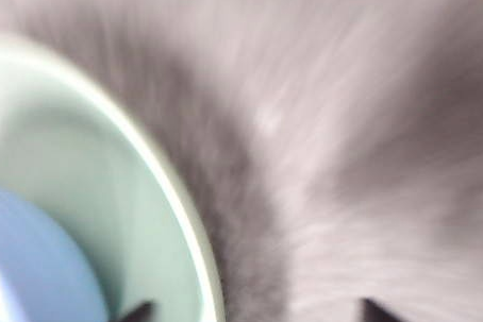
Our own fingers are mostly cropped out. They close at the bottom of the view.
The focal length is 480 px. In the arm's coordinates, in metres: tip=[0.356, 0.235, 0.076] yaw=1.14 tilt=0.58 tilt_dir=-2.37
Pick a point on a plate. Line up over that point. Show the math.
Plate: pixel (6, 116)
Spot straight below the gripper: (331, 266)
Offset right in the picture ≈ -0.153 m
Offset up in the picture ≈ 0.048 m
Picture right, in the arm's axes = (cos(yaw), sin(yaw)) = (cos(1.14), sin(1.14)) = (0.418, 0.909)
Picture up, in the arm's axes = (-sin(yaw), cos(yaw)) = (-0.909, 0.418)
Move = offset right × picture right + offset up × picture up = -0.153 × (0.418, 0.909) + 0.048 × (-0.909, 0.418) = (-0.108, -0.119) m
New position = tip + move = (0.356, 0.235) + (-0.108, -0.119) = (0.248, 0.116) m
Distance to move = √((-0.108)² + (-0.119)²) = 0.161 m
Lined up already (within 0.02 m)? 0.161 ≥ 0.02, so no
